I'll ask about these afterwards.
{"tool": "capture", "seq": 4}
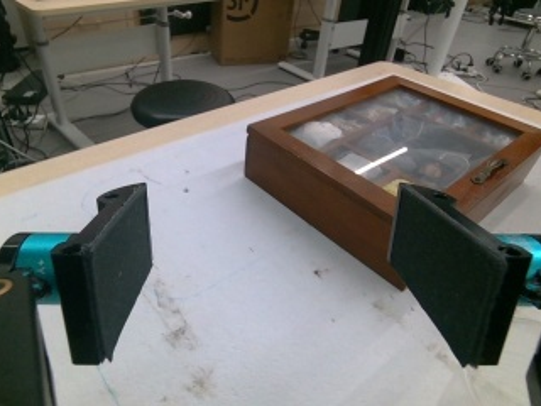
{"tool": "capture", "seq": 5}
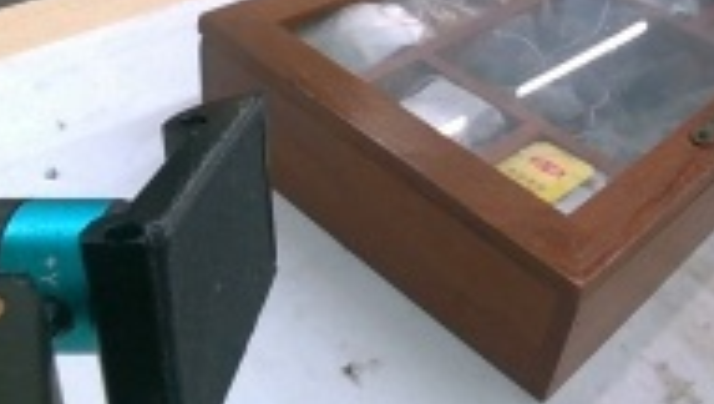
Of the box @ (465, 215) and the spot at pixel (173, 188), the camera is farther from the box @ (465, 215).
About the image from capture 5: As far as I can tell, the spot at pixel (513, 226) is 25.4 cm from the camera.
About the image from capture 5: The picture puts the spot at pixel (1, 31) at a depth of 43.4 cm.
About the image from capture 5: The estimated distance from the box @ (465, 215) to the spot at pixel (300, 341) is 7.6 cm.
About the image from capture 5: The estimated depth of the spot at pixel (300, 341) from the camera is 29.0 cm.
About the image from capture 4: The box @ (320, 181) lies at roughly 31.3 cm from the camera.
